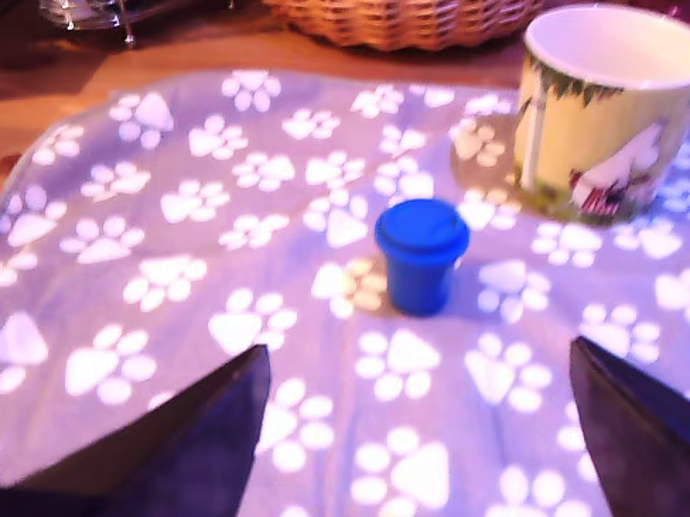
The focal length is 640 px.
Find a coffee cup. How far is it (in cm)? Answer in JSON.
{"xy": [612, 109], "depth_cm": 26.0}
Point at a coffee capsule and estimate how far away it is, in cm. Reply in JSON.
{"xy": [422, 253], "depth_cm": 23.1}
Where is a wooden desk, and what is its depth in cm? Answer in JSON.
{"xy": [20, 86], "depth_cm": 39.9}
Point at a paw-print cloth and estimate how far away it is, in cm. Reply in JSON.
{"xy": [219, 339], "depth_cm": 24.3}
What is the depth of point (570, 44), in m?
0.32
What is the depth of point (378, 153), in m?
0.35
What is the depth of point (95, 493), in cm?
7.3
